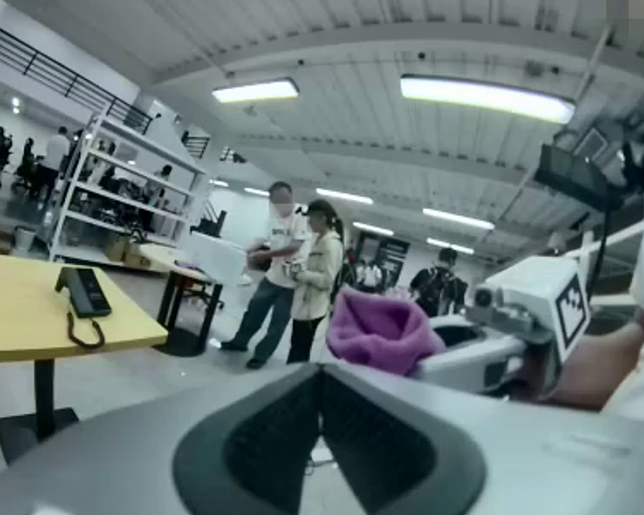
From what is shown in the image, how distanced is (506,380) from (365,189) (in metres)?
5.140

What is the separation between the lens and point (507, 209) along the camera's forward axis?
367.5 centimetres

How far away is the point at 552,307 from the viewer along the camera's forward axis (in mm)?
168

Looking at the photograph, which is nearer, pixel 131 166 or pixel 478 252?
pixel 131 166

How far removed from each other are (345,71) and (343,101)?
523 mm

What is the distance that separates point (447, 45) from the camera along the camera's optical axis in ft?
4.206

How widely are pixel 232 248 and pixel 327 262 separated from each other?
66.4 cm

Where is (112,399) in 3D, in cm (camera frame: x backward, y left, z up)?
(-113.9, 118.4, -83.5)

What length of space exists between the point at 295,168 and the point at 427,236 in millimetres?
3007

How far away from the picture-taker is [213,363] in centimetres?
204.8

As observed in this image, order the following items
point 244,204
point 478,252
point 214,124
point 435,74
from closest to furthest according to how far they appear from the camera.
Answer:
point 435,74 → point 214,124 → point 478,252 → point 244,204

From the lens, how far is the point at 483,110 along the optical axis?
1963mm

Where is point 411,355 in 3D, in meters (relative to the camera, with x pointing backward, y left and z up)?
(-0.151, -0.055, -0.060)

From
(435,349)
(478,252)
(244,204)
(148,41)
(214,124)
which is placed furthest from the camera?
(244,204)

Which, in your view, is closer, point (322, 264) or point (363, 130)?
point (322, 264)

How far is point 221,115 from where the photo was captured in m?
3.781

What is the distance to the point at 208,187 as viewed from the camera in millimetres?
4147

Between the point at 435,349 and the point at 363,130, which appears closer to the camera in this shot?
the point at 435,349

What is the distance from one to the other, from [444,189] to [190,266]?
12.591ft

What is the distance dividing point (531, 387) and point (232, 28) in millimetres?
2975

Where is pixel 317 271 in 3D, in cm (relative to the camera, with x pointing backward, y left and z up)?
(-177.9, 2.9, -9.5)

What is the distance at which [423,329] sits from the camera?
0.155 metres

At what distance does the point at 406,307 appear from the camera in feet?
0.566
